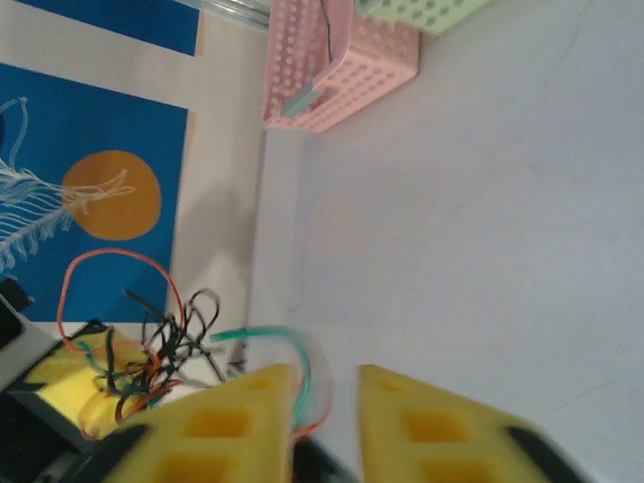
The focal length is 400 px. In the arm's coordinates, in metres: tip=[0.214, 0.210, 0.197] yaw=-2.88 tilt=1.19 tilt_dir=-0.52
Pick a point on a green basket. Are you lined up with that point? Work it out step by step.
Green basket: at (430, 15)
Going straight down, the gripper lands: right of the picture
Offset right in the picture ≈ -0.101 m
Offset up in the picture ≈ 0.264 m
Picture right, in the arm's axes = (cos(yaw), sin(yaw)) = (cos(-2.88), sin(-2.88)) = (-0.966, -0.259)
Picture up, in the arm's axes = (-sin(yaw), cos(yaw)) = (0.259, -0.966)
Move = offset right × picture right + offset up × picture up = -0.101 × (-0.966, -0.259) + 0.264 × (0.259, -0.966) = (0.166, -0.229) m
New position = tip + move = (0.214, 0.210) + (0.166, -0.229) = (0.380, -0.019) m
Length of the move = √(0.166² + (-0.229)²) = 0.283 m
Lined up (within 0.02 m)? 0.283 ≥ 0.02, so no
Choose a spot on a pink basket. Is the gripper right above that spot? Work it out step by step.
Pink basket: at (312, 93)
Going straight down, the gripper lands: right of the picture
Offset right in the picture ≈ -0.210 m
Offset up in the picture ≈ 0.240 m
Picture right, in the arm's axes = (cos(yaw), sin(yaw)) = (cos(-2.88), sin(-2.88)) = (-0.966, -0.259)
Picture up, in the arm's axes = (-sin(yaw), cos(yaw)) = (0.259, -0.966)
Move = offset right × picture right + offset up × picture up = -0.210 × (-0.966, -0.259) + 0.240 × (0.259, -0.966) = (0.265, -0.177) m
New position = tip + move = (0.214, 0.210) + (0.265, -0.177) = (0.479, 0.033) m
Length of the move = √(0.265² + (-0.177)²) = 0.319 m
Lined up (within 0.02 m)? 0.319 ≥ 0.02, so no
